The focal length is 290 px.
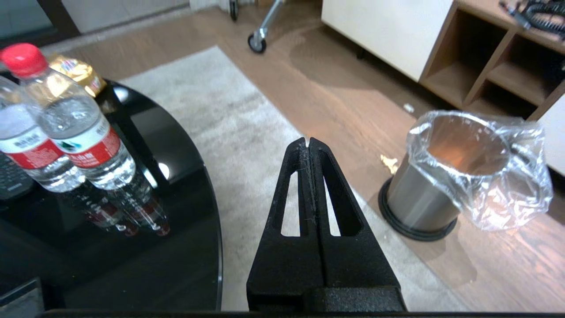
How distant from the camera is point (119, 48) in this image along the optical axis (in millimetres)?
1468

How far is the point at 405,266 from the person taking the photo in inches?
30.96

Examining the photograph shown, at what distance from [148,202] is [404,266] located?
0.683 metres

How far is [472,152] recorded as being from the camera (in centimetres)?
73.0

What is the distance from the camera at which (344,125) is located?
112.3cm

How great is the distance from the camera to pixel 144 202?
411 millimetres

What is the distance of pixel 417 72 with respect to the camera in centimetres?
108.3

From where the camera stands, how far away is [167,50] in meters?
1.446

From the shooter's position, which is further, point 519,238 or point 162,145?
point 519,238

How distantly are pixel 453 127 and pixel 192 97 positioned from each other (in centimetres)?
97.7

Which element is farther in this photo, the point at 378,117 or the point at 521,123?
the point at 378,117

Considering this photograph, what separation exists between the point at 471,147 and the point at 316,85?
71.0cm

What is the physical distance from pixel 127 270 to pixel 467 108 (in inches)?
42.64

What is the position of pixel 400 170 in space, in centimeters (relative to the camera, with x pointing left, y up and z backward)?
(-31.9, -1.0, -78.8)

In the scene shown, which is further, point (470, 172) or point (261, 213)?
point (261, 213)

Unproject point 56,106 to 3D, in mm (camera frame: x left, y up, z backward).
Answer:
(245, 66, -305)

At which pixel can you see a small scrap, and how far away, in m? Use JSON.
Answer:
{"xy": [389, 163], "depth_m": 1.005}

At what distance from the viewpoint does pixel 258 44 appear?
1379mm

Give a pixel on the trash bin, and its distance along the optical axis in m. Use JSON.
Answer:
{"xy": [419, 198], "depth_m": 0.740}
